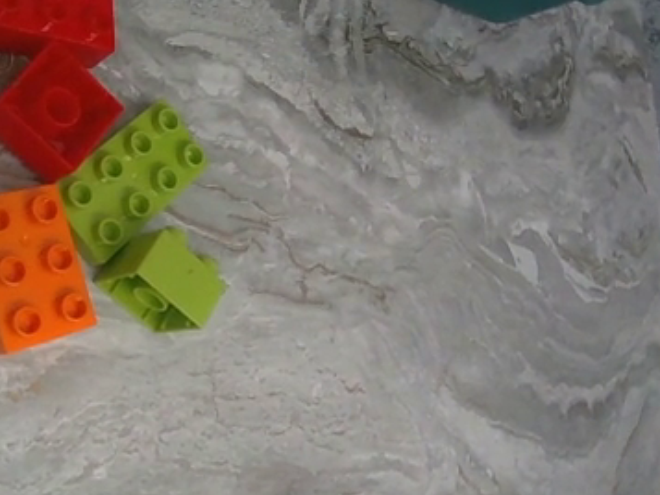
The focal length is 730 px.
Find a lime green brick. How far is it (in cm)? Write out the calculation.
Position in the image: (171, 287)
Edge pixels: (128, 246), (206, 320)
Apparent size = sqrt((206 - 128)^2 + (320 - 246)^2) = 108 px
Real size ≈ 3.7 cm
Distance = focal length * real size / apparent size = 730 * 3.7 / 108 = 25.0 cm
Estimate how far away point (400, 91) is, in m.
0.380
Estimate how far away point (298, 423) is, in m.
0.311
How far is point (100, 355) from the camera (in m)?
0.257
